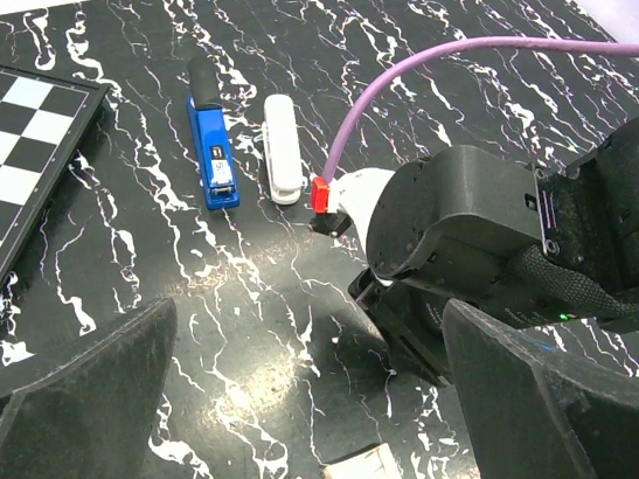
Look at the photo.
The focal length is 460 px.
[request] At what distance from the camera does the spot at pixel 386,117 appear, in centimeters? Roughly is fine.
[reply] 55cm.
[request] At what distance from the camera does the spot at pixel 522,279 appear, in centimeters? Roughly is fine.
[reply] 20cm.
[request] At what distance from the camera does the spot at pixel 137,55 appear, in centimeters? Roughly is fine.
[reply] 53cm.
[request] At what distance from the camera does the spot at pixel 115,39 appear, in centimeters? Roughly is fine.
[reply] 54cm.
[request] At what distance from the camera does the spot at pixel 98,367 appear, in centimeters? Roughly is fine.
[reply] 10cm.
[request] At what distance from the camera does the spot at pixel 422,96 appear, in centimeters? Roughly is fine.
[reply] 58cm.
